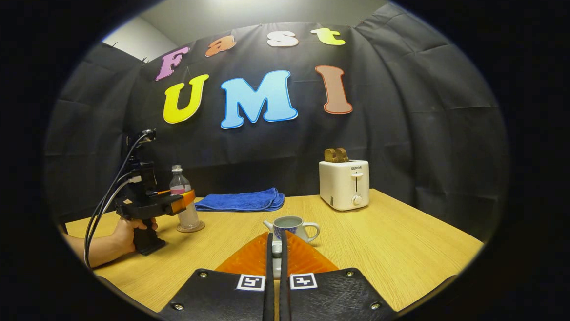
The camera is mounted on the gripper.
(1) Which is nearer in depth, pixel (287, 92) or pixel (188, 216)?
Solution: Pixel (188, 216) is nearer.
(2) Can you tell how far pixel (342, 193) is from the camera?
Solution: That's 41.9 cm.
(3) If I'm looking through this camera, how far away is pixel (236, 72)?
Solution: Pixel (236, 72) sits about 66.0 cm away.
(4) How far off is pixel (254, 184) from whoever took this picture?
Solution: About 65.6 cm.
